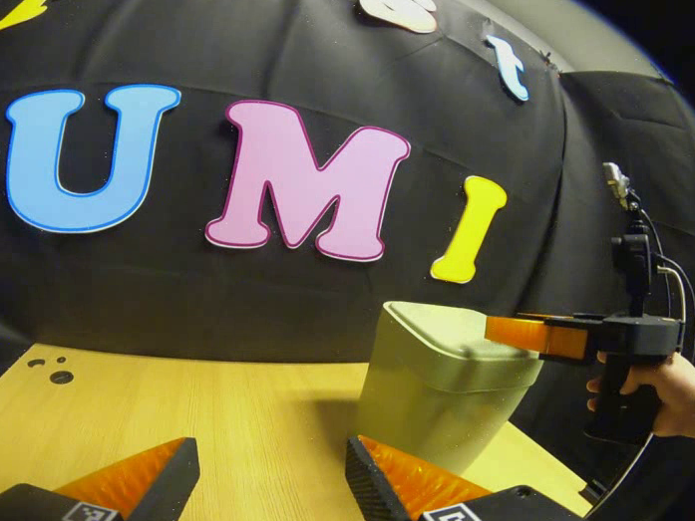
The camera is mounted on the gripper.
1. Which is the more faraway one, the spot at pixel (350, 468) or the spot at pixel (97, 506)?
the spot at pixel (350, 468)
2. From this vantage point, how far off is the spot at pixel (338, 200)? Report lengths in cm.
roughly 56.1 cm
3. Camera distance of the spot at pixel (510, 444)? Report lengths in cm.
roughly 51.7 cm
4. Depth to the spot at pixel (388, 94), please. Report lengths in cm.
roughly 54.3 cm
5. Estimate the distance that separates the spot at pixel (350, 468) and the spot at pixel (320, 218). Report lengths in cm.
roughly 48.3 cm
